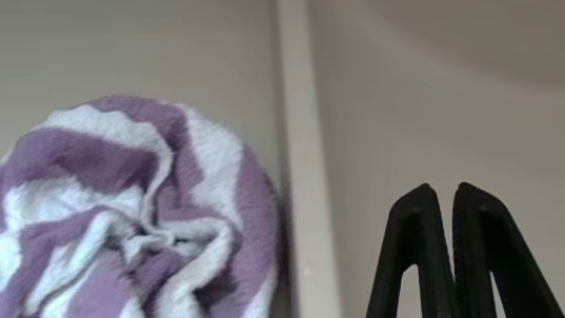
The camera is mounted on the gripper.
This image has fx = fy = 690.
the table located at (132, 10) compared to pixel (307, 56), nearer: pixel (307, 56)
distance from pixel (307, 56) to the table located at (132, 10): 6.5 in
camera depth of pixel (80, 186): 12.4 in
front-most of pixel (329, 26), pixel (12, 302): pixel (12, 302)
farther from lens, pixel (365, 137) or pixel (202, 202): pixel (365, 137)
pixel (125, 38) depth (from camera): 17.8 in
